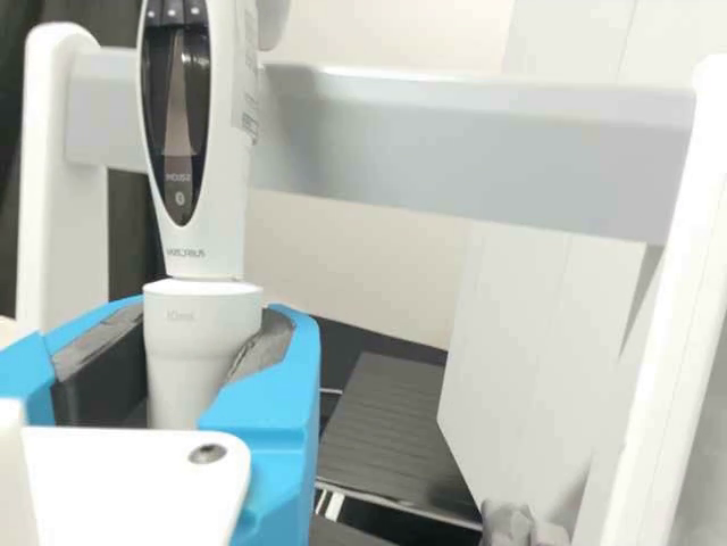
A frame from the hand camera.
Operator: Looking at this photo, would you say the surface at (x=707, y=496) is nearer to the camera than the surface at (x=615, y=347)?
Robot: Yes.
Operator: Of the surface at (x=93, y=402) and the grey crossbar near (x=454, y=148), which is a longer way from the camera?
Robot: The grey crossbar near (x=454, y=148) is further away.
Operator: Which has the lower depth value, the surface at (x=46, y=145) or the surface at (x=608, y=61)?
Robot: The surface at (x=46, y=145) is nearer.
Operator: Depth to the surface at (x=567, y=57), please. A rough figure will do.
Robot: Maybe 0.32 metres.
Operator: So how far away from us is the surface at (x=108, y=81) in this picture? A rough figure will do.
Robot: The surface at (x=108, y=81) sits about 0.22 metres away.
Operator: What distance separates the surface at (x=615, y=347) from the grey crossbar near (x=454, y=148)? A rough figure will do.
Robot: Close to 0.15 metres.
